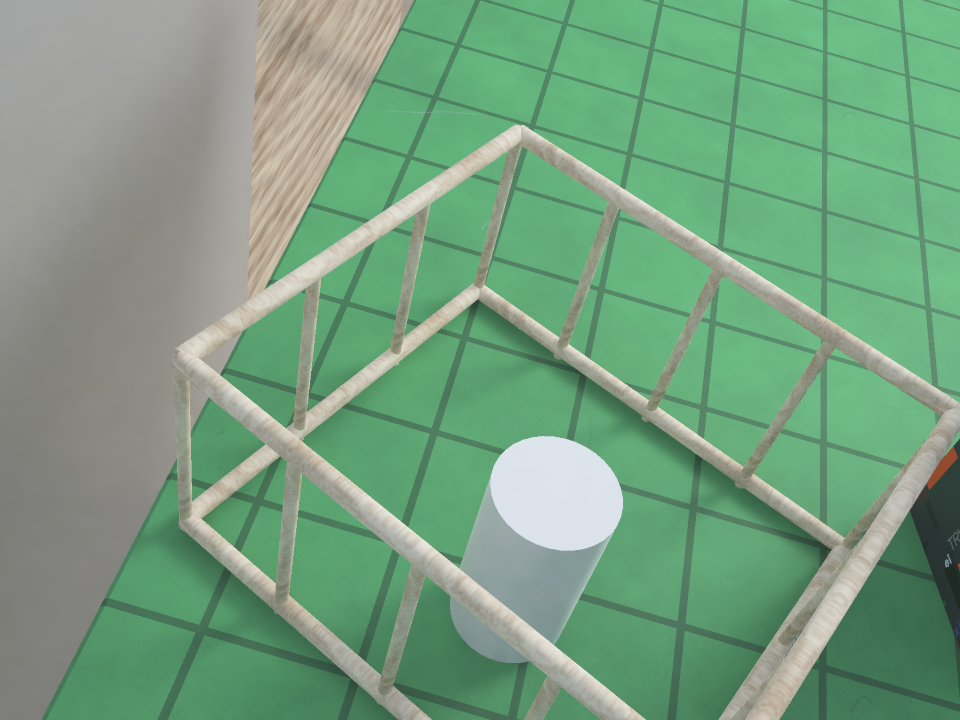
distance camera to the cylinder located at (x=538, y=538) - 32.2 cm
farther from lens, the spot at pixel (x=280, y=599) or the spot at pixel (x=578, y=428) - The spot at pixel (x=578, y=428)
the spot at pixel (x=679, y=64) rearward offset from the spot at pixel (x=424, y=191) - 26.2 cm
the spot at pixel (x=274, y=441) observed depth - 30.4 cm
